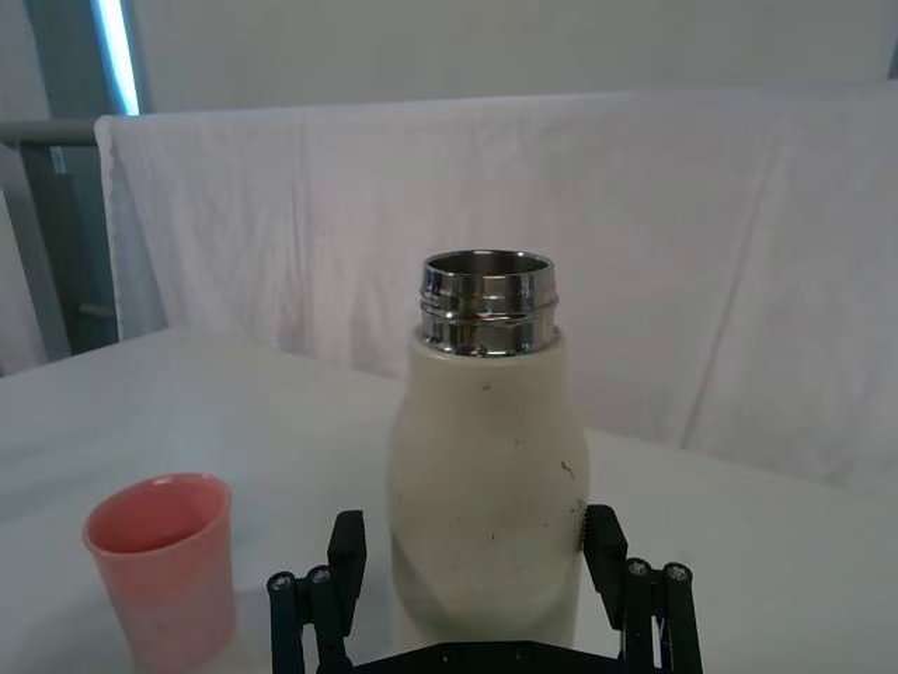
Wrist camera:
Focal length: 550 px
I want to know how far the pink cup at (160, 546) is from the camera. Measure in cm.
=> 30.3cm or so.
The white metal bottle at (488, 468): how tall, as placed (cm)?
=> It's 22.4cm tall.
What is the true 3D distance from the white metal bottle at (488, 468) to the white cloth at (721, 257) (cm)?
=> Approximately 41.5cm.
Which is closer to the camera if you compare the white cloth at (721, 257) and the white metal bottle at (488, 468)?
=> Pretty sure it's the white metal bottle.
